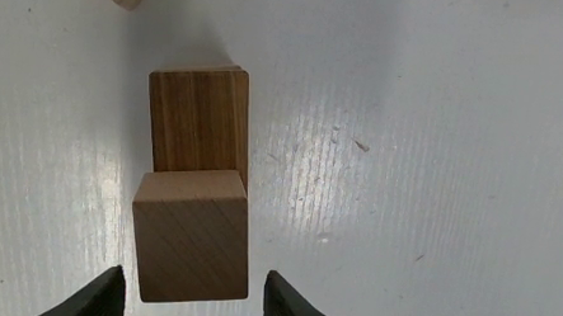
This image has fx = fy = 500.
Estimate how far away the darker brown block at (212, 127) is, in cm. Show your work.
Physical span ≈ 2.9 cm
Opposite edges: (151, 127), (247, 127)
Apparent span = 247 - 151 = 96 px
Depth = focal length · physical span / apparent span = 500 · 2.9 / 96 = 15.1 cm
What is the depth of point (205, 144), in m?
0.15
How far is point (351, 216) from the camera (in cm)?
21.0
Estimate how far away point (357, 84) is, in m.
0.19
